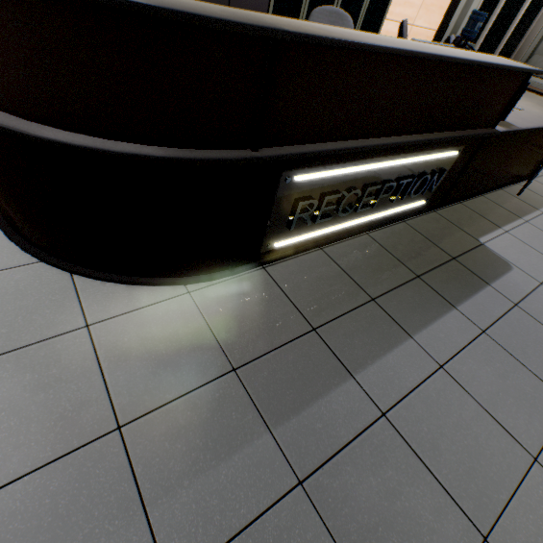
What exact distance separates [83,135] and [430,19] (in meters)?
7.57

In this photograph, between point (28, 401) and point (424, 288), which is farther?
point (424, 288)

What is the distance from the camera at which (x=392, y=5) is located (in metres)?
5.24

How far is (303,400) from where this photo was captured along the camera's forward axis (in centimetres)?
140

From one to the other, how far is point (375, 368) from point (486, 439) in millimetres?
550

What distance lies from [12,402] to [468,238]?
323 centimetres

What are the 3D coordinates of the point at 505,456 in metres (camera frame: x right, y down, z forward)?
(1.04, 0.82, 1.43)

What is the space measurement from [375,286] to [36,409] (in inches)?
72.6

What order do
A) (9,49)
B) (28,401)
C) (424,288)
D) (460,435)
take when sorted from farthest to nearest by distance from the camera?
(424,288)
(460,435)
(28,401)
(9,49)

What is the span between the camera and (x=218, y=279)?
1.75 metres

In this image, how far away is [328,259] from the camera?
6.99 ft

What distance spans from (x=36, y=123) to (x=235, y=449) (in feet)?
4.63

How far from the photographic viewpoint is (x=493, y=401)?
64.0 inches

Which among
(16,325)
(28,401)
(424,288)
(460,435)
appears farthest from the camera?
(424,288)

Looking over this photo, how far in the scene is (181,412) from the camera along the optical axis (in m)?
1.24

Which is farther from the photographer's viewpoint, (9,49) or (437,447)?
(437,447)

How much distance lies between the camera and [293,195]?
5.38 ft

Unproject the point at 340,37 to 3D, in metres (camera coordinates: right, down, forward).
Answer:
(0.25, -0.86, 1.12)

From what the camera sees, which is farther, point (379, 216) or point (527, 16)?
point (527, 16)

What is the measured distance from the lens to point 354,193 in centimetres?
196

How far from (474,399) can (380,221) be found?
4.59 ft

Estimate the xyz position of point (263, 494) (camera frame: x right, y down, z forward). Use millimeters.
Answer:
(-29, 794, 1123)

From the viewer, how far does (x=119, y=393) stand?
4.06 ft
